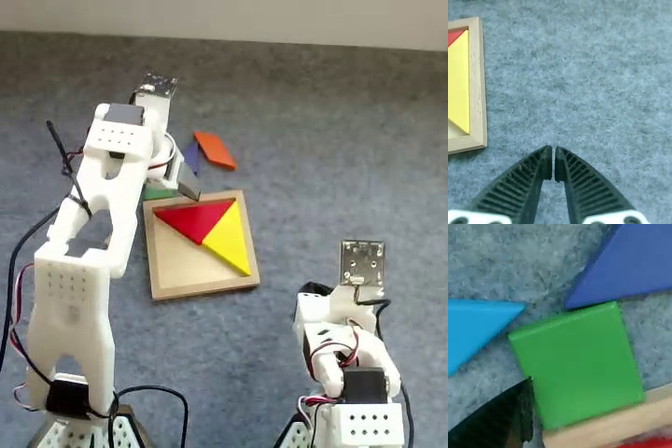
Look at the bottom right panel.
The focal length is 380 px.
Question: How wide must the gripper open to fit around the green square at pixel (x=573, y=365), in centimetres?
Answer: 3.3

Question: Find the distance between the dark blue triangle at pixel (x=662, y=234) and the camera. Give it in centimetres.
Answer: 11.0

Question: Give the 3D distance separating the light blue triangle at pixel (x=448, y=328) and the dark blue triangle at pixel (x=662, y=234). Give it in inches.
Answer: 2.7

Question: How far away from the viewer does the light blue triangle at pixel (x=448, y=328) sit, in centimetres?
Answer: 11.7

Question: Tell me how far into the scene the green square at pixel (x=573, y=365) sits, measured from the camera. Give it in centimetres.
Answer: 12.2

